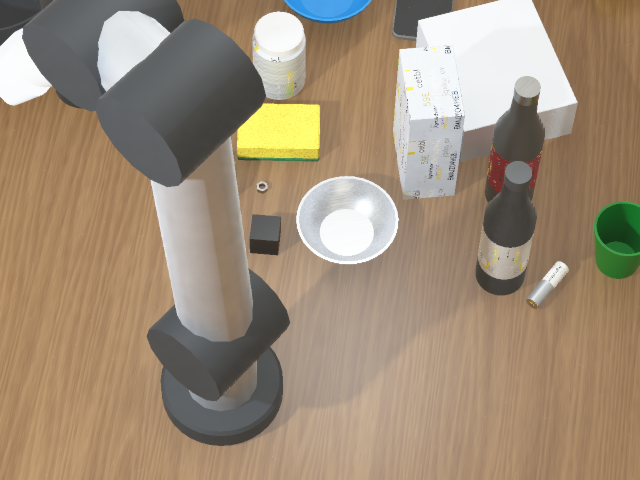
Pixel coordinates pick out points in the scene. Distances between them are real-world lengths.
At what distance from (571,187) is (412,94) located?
0.897ft

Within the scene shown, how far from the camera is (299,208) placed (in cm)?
247.4

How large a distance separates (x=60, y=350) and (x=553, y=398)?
581mm

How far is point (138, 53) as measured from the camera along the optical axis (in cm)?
189.6

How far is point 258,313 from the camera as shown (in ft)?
7.269

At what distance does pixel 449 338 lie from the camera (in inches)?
95.52

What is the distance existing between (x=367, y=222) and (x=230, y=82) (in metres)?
0.660

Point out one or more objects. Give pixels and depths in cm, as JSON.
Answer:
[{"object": "cup", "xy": [618, 239], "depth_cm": 248.8}, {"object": "bottle", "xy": [517, 137], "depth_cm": 238.1}]

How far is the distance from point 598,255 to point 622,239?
0.058 m

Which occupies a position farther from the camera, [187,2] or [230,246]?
[187,2]

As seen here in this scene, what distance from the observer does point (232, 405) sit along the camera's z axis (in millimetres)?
2329

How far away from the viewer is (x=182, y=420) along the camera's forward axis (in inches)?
91.79

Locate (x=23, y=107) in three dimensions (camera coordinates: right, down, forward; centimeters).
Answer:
(-37.4, -16.7, 258.3)

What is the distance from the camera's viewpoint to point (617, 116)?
8.490 feet

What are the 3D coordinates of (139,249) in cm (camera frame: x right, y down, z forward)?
(-21.9, 1.2, 248.2)

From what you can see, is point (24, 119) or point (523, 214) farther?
point (24, 119)

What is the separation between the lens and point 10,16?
2649mm

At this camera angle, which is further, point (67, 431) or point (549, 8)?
point (549, 8)
